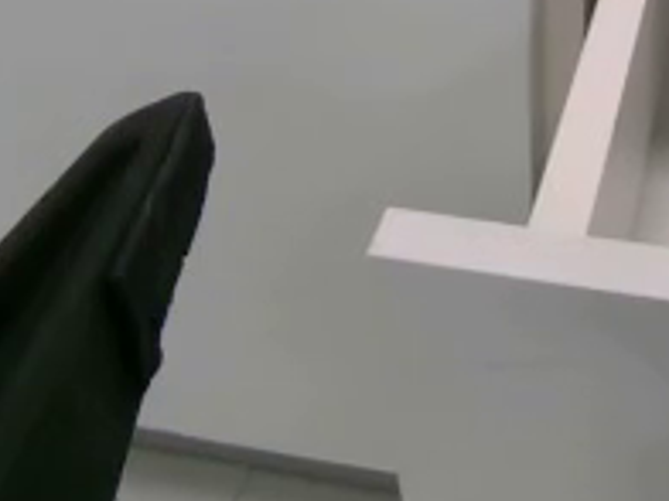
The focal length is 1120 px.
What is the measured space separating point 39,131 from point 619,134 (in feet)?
1.064

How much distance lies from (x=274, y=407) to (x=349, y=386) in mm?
56

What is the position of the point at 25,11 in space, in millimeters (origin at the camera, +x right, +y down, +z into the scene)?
(-137, -110, 543)

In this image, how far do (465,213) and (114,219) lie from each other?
43.1cm

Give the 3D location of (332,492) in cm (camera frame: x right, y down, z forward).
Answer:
(0.2, 16.6, 78.8)

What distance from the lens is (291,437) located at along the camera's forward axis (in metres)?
0.704

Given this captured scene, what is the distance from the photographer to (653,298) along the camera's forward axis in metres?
0.251

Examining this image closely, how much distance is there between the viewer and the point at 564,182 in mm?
340

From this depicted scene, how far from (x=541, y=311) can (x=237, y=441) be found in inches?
19.07

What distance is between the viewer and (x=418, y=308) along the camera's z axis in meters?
0.276

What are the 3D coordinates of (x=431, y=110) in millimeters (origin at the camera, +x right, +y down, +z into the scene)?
(44, -62, 500)

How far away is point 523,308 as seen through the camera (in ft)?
0.870

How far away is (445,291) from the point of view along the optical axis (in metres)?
0.270

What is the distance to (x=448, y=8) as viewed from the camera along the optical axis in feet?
1.513

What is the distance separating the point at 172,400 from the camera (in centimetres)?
71.6

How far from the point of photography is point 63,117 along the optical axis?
58.2 centimetres
